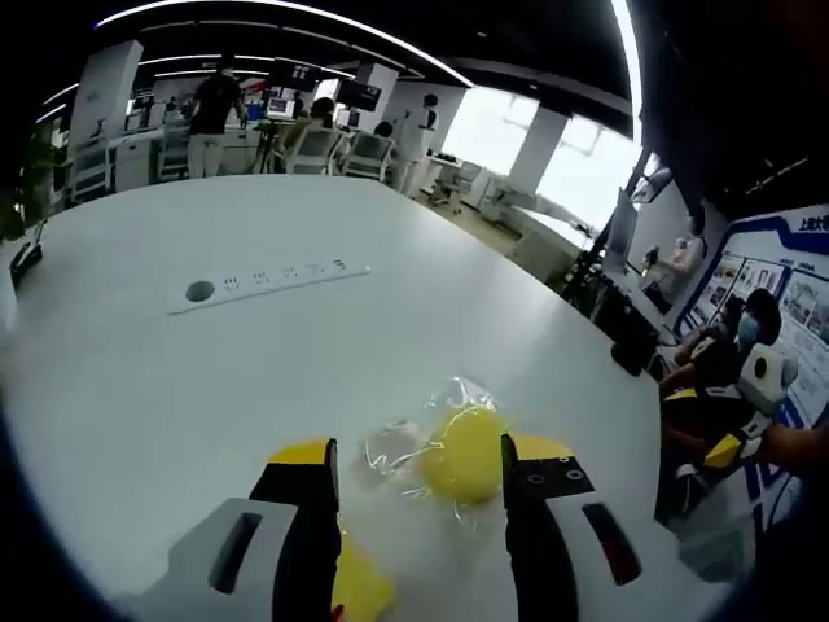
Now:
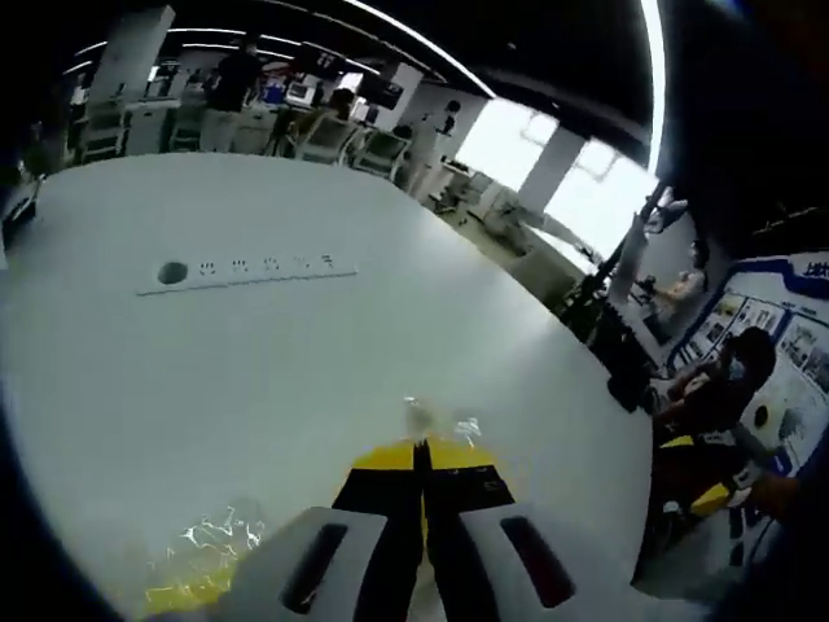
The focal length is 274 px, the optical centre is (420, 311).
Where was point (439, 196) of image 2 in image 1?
[431, 189]
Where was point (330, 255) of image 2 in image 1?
[342, 259]
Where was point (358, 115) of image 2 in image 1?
[340, 121]
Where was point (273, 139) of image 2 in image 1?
[260, 155]
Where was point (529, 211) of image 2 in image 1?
[521, 194]
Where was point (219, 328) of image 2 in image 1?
[253, 338]
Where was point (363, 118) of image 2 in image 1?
[345, 123]
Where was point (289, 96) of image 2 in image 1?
[270, 111]
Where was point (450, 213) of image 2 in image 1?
[443, 204]
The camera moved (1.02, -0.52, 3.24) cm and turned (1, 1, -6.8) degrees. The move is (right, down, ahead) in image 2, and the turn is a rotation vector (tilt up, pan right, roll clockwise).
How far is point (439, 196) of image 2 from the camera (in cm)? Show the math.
Match in image 1: (431, 189)
Lens distortion: too large to triangulate
Depth ~ 433.4 cm
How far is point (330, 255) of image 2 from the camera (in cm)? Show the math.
Match in image 1: (342, 259)
Lens distortion: small
With the camera's turn undone = (342, 259) rotated by (-1, -1, 6.8) degrees = (344, 255)
Parallax in x = 344 - 330 = 14 px
Pixels from centre = 344 - 420 = -76 px
Depth = (focal length * move right - pixels from centre * move ahead) / parallax = (274 * 1.02 - (-76) * 3.24) / 14 = (279.48 - (-246.24)) / 14 = 525.72 / 14 = 37.6 cm
